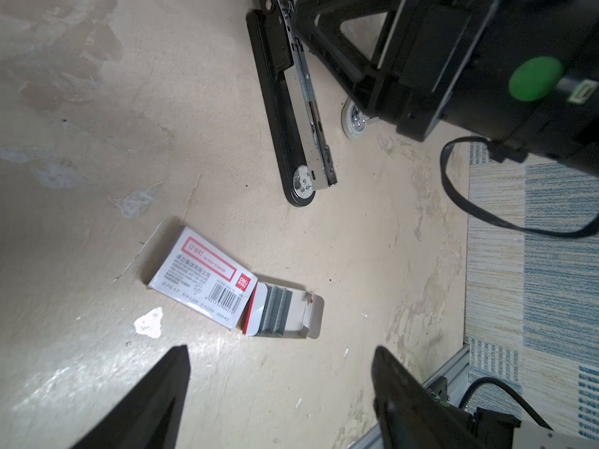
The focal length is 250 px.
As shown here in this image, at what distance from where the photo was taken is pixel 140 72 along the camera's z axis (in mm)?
141

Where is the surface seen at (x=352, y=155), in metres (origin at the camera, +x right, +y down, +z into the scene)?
(0.061, -0.078, 0.302)

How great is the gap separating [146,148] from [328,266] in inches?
7.79

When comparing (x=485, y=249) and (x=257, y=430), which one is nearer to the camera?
(x=257, y=430)

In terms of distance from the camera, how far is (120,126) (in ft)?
0.443

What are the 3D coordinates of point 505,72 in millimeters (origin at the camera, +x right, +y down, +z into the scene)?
(88, -62, 115)

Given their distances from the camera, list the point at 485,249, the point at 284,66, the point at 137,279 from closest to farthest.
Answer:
the point at 137,279
the point at 284,66
the point at 485,249

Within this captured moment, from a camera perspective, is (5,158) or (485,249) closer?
(5,158)

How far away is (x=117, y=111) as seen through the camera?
13.3cm

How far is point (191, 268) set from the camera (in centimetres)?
15.7

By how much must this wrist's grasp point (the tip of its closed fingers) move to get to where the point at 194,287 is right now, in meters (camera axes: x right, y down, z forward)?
(-0.060, -0.010, 0.063)

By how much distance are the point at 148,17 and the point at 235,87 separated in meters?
0.065

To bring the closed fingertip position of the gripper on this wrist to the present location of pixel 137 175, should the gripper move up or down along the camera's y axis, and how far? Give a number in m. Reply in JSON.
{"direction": "up", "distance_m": 0.075}

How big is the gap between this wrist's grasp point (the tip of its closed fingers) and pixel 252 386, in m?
0.140

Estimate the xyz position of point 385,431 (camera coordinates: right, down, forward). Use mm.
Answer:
(28, 64, 88)

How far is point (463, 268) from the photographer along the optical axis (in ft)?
2.136

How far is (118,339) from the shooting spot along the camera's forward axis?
0.454 feet

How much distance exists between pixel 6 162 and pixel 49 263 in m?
0.048

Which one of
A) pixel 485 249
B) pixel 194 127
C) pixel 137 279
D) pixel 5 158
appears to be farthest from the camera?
pixel 485 249

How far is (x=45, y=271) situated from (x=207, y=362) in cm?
11.2

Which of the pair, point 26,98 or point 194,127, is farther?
point 194,127

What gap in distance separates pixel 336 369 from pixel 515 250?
61.0cm

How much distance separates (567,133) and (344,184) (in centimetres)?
18.6

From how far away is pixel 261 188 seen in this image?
0.209 m

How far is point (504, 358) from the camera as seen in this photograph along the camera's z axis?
2.175 feet

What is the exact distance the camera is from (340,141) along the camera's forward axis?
28.5 centimetres

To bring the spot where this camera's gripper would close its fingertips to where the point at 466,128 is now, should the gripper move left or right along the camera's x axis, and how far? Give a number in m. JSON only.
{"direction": "right", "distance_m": 0.097}
